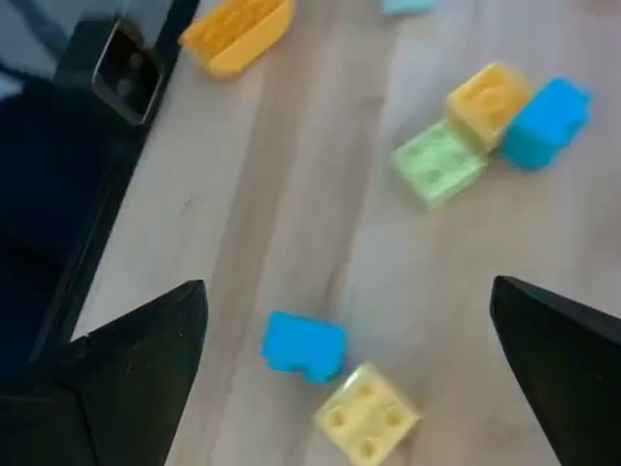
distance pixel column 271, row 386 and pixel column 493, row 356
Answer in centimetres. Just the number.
10.5
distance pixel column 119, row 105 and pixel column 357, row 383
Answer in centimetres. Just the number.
19.2
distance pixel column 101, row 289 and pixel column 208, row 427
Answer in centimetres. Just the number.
9.7
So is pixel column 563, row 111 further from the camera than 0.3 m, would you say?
No.
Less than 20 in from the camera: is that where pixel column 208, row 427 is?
Yes.
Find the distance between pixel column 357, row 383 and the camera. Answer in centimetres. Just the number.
17.8
